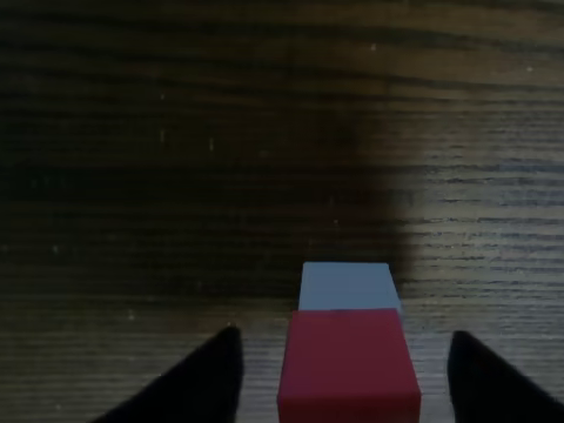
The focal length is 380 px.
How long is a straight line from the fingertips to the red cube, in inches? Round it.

around 1 inch

